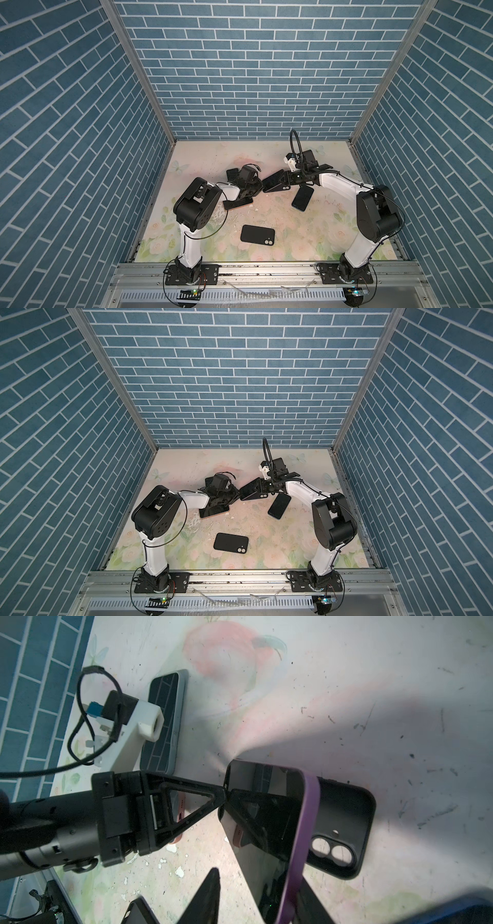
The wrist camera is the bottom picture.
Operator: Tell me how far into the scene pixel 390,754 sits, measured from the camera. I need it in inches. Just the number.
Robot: 5.8
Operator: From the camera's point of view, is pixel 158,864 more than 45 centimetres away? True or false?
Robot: False
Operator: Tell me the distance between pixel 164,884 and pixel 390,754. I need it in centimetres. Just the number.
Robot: 31.2
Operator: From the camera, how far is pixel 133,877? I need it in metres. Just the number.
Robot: 0.285
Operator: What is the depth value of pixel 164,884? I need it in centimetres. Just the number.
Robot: 25.2
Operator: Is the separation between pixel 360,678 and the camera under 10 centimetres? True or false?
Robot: False
